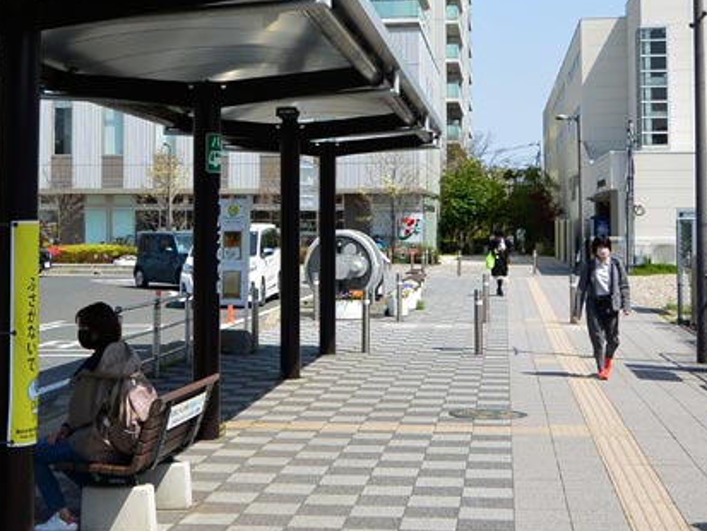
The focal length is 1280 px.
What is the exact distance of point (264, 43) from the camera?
9.95 metres

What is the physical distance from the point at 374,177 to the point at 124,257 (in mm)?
12894

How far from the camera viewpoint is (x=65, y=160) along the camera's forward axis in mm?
59754

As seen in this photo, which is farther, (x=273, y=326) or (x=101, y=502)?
(x=273, y=326)

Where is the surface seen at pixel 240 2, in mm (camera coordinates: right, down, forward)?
(-650, -1515, 7266)

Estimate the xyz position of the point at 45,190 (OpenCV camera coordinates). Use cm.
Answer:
(-1458, -349, 5952)

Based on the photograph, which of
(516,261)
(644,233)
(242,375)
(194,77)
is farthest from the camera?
(516,261)

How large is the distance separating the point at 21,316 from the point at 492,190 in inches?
2714

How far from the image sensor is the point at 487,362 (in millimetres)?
17992

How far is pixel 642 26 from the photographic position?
62184 mm

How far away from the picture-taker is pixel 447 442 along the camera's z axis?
1086 centimetres

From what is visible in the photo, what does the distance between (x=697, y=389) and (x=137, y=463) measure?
9.21 m

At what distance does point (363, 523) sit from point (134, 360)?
167 cm

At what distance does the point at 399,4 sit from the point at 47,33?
5965 cm

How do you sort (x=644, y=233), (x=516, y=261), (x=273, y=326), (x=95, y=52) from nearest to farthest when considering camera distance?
(x=95, y=52), (x=273, y=326), (x=644, y=233), (x=516, y=261)

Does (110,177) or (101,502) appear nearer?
(101,502)

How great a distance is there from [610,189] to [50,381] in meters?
42.3

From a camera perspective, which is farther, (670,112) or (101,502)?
(670,112)

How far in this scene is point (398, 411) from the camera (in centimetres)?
1274

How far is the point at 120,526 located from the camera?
287 inches

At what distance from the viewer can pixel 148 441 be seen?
7.13m

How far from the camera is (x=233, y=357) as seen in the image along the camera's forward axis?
18.2 meters

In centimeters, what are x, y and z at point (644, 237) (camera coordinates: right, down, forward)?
(1199, -123, 5441)
